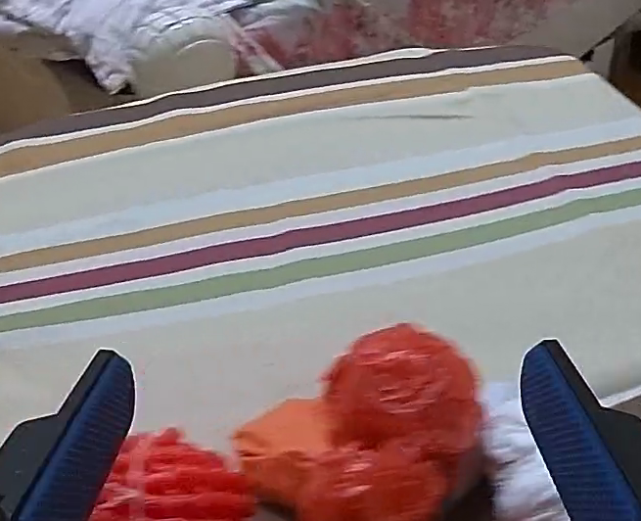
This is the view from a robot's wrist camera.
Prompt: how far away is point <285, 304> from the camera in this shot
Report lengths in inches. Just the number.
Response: 9.7

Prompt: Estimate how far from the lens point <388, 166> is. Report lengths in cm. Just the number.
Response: 30.5

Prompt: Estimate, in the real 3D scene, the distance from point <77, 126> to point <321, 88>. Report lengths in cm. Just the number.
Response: 16.0

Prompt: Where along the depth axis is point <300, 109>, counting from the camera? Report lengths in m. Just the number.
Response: 0.351

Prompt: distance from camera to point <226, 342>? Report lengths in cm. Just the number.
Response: 23.3

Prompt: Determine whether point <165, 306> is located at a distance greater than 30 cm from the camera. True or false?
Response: False

